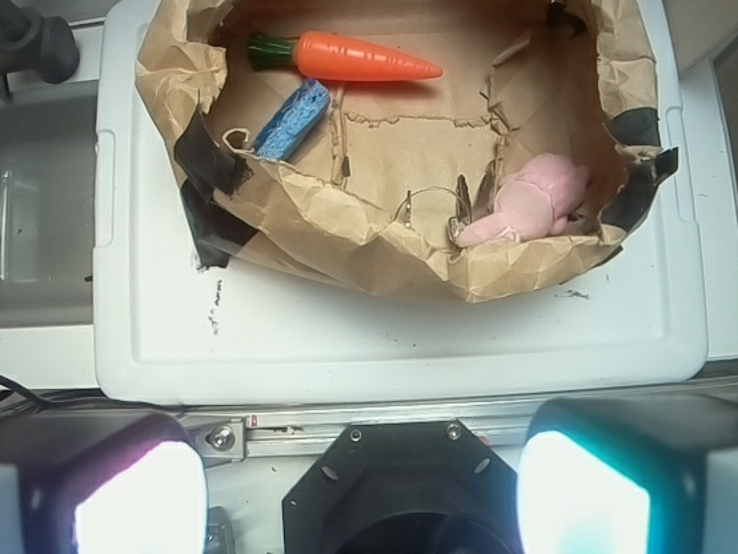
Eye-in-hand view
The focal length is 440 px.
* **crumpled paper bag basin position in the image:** <341, 239>
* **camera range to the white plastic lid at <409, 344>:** 280 mm
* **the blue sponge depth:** 276 mm
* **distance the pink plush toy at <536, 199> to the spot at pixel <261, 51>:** 201 mm
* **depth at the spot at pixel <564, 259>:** 184 mm
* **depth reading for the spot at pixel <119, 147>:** 290 mm
